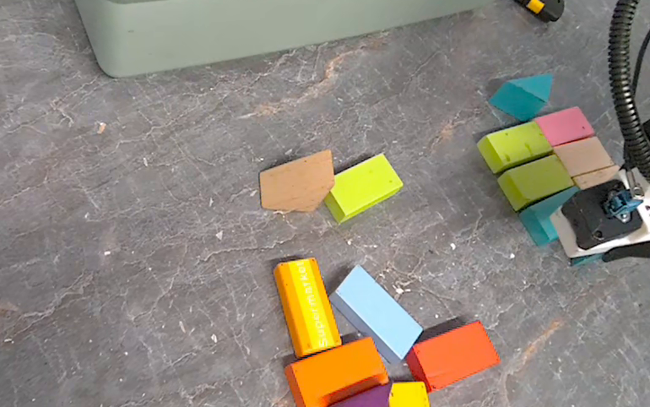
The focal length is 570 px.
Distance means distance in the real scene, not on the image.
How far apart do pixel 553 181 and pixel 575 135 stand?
0.208 ft

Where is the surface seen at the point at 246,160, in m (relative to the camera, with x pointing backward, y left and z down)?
(-0.422, 0.062, -0.031)

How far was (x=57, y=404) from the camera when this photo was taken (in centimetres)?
30.4

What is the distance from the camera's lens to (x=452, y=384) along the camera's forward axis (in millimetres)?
407

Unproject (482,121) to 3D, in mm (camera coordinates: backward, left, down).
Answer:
(-536, -137, -70)

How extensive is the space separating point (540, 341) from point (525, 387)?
0.128ft

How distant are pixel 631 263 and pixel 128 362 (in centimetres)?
42.4

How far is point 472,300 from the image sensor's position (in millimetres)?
445

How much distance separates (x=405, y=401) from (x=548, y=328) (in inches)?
5.93

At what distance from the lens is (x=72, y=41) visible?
0.408 meters

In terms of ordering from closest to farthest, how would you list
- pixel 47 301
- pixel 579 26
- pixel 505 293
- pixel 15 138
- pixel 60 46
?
1. pixel 47 301
2. pixel 15 138
3. pixel 60 46
4. pixel 505 293
5. pixel 579 26

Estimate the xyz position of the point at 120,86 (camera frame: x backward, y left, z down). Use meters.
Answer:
(-0.407, 0.155, -0.083)

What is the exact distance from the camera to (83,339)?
323 millimetres

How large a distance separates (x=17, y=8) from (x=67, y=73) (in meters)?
0.068

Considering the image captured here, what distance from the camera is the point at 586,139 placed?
55.2cm

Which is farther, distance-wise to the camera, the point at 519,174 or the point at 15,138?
the point at 519,174

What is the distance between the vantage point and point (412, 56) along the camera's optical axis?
540 mm

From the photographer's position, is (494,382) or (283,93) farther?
(283,93)

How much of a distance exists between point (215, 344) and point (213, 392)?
2.8cm

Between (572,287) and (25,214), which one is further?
(572,287)

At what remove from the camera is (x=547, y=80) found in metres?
0.557

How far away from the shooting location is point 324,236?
41.9 centimetres

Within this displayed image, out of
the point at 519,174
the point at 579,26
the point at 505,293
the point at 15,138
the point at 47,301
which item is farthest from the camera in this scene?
the point at 579,26
